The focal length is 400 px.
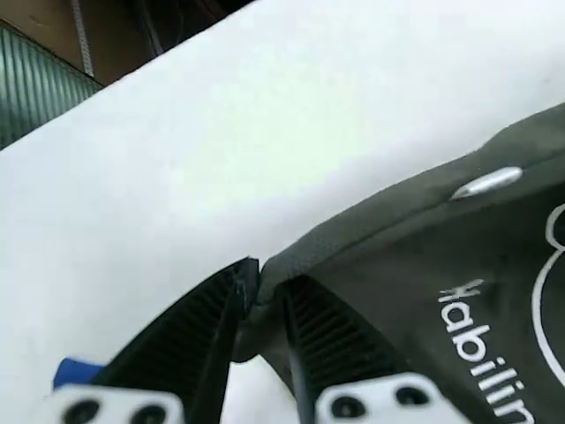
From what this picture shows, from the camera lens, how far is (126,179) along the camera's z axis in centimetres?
27.7

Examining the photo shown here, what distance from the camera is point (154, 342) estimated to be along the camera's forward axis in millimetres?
91

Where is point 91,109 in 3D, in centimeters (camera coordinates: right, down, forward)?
(-14.4, -7.7, 30.1)

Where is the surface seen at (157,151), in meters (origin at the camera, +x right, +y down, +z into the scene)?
(-0.086, -0.042, 0.274)

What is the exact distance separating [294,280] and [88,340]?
7.74 inches

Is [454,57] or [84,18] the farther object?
[84,18]

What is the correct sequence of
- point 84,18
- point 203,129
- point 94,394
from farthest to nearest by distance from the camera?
point 84,18
point 203,129
point 94,394

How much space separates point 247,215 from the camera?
0.24 metres

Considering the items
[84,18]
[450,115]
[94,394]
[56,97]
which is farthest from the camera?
[84,18]

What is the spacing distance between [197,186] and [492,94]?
0.589 ft

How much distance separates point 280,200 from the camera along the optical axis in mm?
239

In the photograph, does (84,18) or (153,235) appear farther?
(84,18)

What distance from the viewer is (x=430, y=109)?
224 mm

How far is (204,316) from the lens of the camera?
0.10m

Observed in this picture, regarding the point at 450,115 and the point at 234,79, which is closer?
the point at 450,115

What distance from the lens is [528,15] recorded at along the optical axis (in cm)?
21.8

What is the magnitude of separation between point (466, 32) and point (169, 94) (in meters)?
0.19

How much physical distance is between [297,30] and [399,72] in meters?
0.07

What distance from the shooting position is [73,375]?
0.26 m

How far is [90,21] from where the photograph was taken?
1.12 m

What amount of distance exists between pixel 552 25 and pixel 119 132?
0.28 m

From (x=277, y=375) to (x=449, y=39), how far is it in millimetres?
212

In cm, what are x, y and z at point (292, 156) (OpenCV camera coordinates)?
(0.6, -3.4, 24.3)
